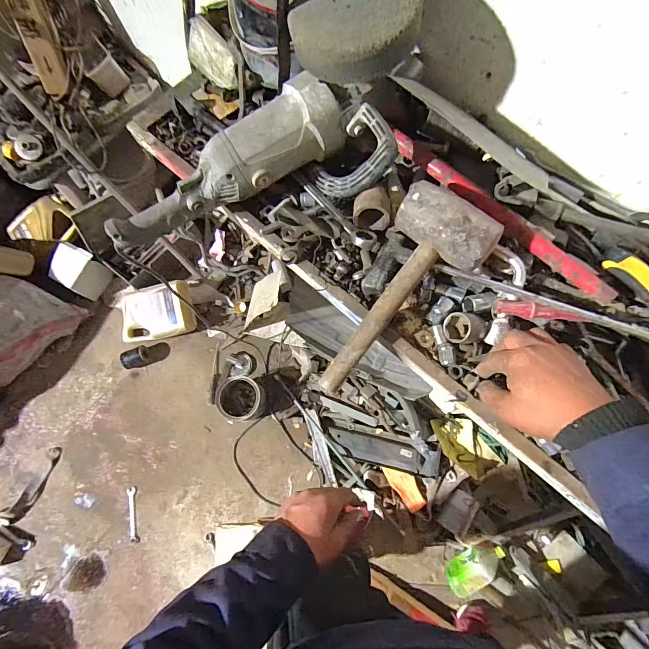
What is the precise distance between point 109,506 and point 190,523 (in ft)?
1.002

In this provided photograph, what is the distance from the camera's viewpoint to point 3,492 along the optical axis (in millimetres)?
1310

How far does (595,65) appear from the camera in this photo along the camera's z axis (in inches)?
16.16

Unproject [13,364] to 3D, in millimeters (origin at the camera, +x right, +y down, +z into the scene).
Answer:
(-1175, 152, 1339)

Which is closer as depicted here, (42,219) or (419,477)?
(419,477)

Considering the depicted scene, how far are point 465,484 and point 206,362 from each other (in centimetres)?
107.0

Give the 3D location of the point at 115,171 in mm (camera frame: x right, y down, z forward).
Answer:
(-711, -520, 1205)

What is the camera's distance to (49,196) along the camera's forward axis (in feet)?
4.654

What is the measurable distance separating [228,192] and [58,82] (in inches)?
44.47

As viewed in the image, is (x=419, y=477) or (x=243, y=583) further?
(x=419, y=477)

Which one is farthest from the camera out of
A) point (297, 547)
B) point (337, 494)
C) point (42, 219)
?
point (42, 219)

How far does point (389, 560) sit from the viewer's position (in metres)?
1.231

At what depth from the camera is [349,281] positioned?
50.6 centimetres

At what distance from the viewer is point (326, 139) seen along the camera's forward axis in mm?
475

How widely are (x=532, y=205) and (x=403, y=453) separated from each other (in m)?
1.028

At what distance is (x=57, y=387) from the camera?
141.3 centimetres

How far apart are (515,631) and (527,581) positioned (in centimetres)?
15.4

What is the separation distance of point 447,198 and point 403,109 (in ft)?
0.746

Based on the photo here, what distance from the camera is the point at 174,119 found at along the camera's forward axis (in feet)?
1.936

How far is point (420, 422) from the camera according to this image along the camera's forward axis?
1293 millimetres

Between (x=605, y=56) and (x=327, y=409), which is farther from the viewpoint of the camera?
(x=327, y=409)

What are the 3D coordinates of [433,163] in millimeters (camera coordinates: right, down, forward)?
(148, -219, 483)

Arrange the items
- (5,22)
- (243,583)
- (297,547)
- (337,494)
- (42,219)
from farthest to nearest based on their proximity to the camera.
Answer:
(42,219), (5,22), (337,494), (297,547), (243,583)
